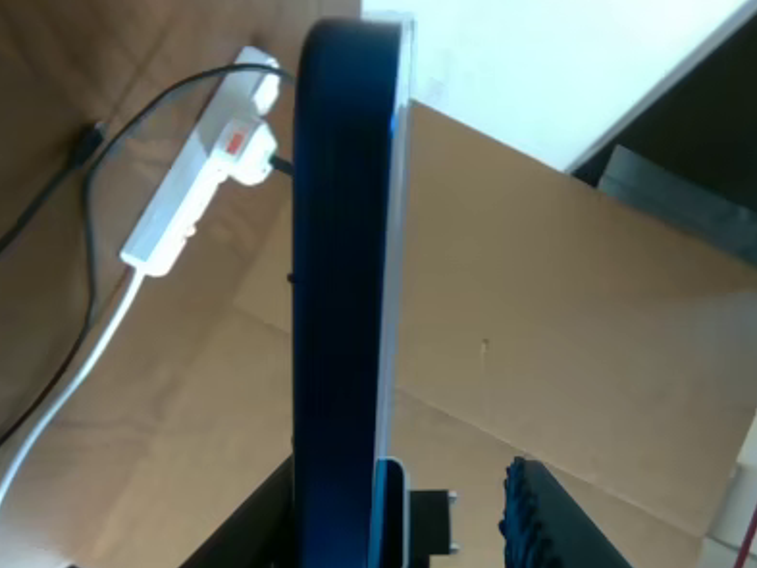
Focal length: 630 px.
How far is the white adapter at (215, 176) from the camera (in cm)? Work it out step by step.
Real size ~ 19.8 cm
Edges: (156, 276), (275, 76)
Apparent size = sqrt((275 - 156)**2 + (276 - 76)**2) = 233 px
Distance from the camera = focal length * real size / apparent size = 630 * 19.8 / 233 = 53.5 cm
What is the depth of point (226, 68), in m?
0.499
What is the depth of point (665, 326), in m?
0.979
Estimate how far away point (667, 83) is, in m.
0.690
